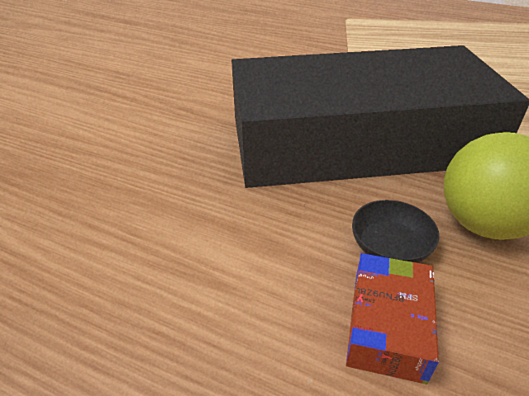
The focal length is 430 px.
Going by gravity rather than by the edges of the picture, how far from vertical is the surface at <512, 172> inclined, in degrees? 52°
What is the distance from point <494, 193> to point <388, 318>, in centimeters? 10.2 cm
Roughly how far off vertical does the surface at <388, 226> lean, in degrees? 90°
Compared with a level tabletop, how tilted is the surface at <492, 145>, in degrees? 25°
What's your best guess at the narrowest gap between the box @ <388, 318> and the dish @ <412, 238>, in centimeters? 0.7 cm
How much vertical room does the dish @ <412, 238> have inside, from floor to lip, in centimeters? 1.3 cm
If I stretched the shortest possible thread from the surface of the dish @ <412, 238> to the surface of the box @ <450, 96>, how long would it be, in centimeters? 4.3 cm
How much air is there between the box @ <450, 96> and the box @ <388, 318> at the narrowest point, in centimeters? 9.5 cm
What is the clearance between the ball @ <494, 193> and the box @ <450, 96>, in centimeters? 2.6 cm
